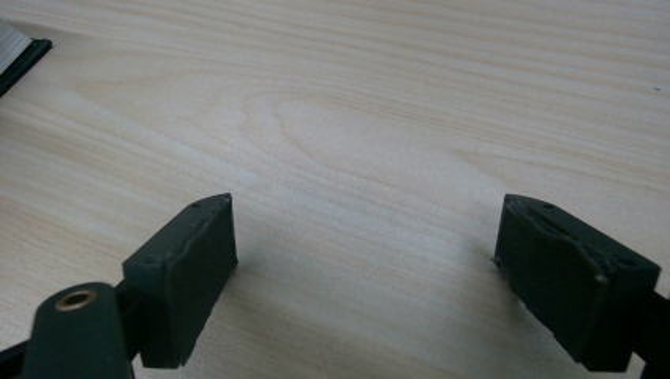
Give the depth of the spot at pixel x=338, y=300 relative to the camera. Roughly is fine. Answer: Maybe 99 mm.
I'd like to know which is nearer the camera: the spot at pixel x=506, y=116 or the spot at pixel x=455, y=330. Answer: It's the spot at pixel x=455, y=330.
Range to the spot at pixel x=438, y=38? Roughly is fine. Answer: Around 155 mm.
